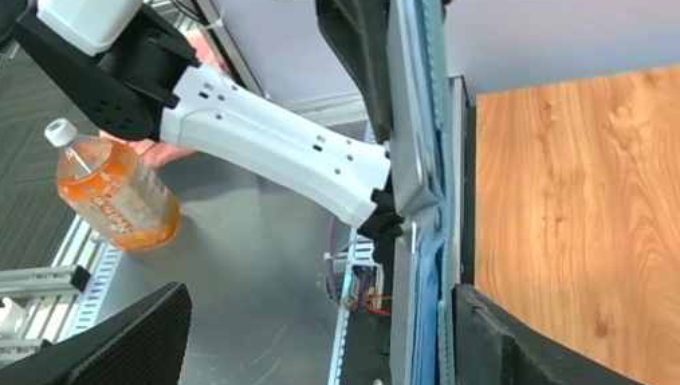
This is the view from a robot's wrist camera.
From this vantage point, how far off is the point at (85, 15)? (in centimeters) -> 41.2 cm.
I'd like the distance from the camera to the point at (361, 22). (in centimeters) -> 20.3 cm.
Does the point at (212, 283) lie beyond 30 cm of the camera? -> Yes.
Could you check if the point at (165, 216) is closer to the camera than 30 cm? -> No.
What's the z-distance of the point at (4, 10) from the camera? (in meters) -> 0.494 m.
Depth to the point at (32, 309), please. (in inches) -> 30.7 in.
